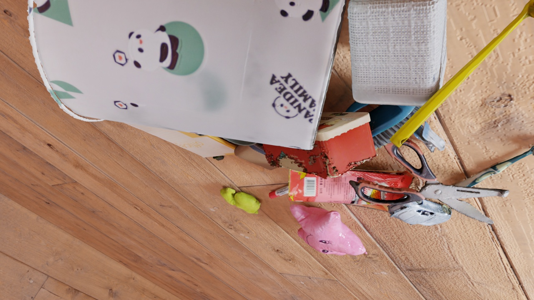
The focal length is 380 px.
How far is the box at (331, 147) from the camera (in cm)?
53.6
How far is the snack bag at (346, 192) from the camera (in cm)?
68.0
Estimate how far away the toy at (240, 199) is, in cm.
93.3
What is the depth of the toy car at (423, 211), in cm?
66.0
